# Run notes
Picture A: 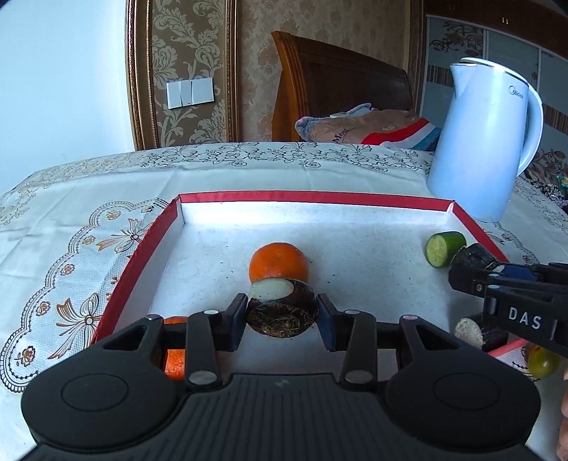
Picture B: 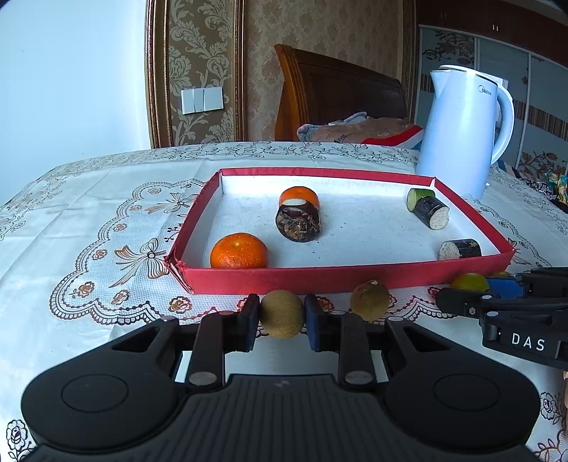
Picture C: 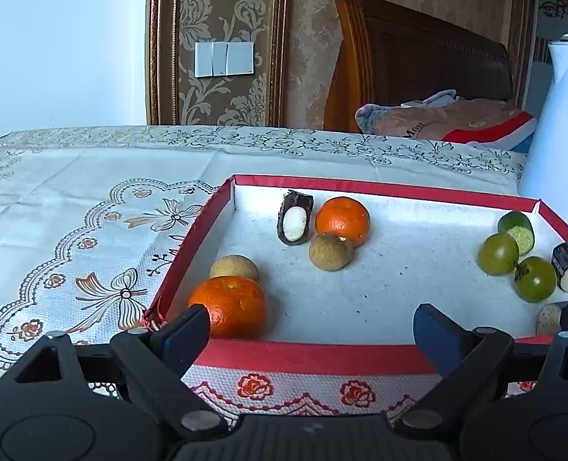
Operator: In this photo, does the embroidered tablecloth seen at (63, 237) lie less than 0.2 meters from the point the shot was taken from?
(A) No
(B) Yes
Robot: A
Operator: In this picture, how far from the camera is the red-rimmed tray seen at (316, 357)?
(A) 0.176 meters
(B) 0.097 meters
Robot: A
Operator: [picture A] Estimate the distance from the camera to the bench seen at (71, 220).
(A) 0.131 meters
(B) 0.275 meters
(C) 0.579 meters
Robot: B
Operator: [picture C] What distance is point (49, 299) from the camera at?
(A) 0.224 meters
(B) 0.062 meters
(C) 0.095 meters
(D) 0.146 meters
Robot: A
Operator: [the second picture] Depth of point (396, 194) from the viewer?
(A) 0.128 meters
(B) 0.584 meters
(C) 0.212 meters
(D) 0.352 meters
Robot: D
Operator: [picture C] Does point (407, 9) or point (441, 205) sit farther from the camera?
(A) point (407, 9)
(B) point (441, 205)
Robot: A
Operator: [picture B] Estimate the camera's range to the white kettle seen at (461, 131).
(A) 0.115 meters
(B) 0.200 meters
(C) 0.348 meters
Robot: C
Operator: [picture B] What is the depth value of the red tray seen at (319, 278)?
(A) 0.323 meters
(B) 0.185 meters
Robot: B
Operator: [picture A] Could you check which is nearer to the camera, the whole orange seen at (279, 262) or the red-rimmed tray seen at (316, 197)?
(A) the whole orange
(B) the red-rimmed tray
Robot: A
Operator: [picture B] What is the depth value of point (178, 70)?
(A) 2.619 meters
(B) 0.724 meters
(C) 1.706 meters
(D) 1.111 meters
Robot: B
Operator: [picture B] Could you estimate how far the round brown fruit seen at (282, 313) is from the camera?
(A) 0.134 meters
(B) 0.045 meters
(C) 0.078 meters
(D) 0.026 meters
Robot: A
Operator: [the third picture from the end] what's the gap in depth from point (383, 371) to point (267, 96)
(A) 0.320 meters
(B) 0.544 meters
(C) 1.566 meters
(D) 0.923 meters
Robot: D
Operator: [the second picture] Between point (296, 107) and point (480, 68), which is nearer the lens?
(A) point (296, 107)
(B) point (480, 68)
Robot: A
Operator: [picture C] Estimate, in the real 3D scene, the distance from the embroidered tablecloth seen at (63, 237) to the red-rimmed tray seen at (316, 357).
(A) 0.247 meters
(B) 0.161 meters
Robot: A
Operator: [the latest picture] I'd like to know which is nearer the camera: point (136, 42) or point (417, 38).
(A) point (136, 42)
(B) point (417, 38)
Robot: A
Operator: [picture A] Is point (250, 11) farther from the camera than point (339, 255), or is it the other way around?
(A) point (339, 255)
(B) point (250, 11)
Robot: B
